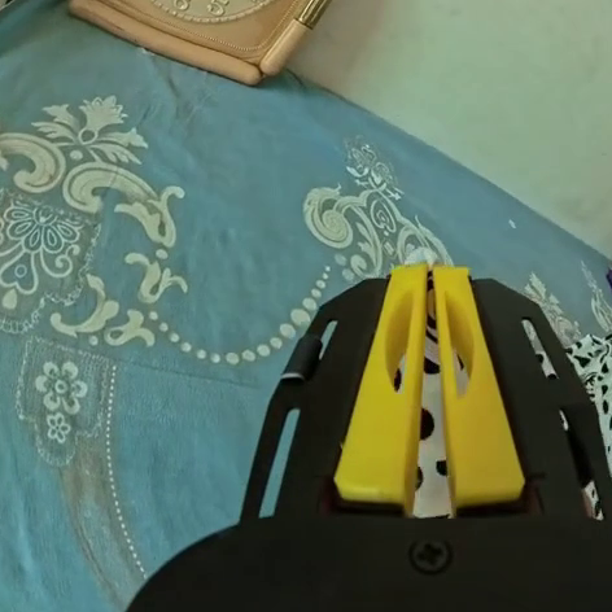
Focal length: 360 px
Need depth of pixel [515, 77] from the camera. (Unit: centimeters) 47.0 cm from the camera.
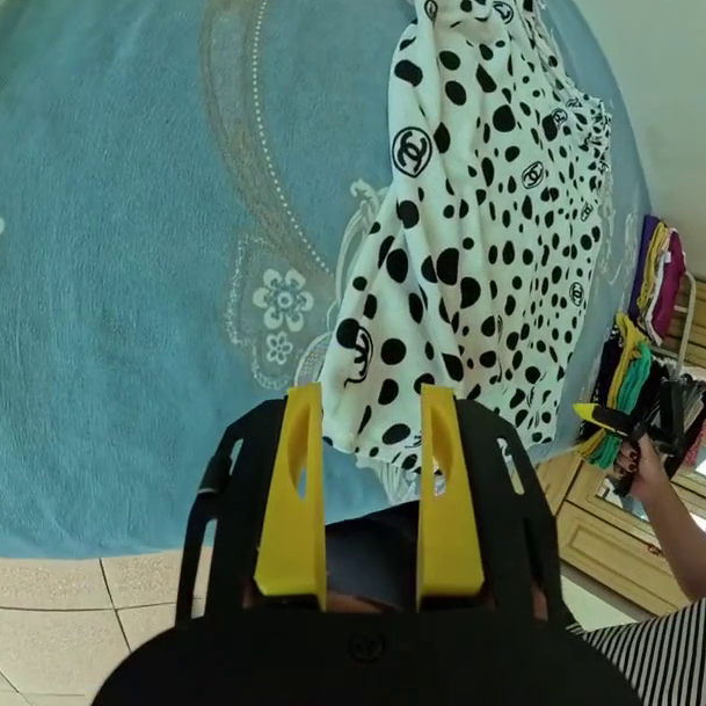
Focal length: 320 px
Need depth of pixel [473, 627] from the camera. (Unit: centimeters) 4.1 cm from the camera.
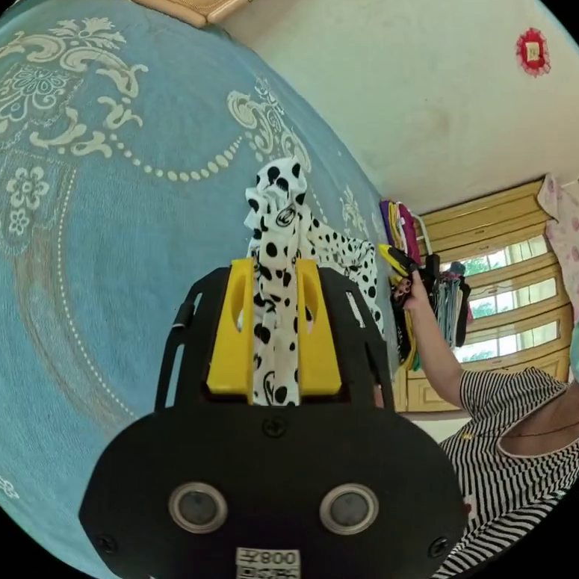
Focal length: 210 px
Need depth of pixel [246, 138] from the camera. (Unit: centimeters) 22.5 cm from the camera.
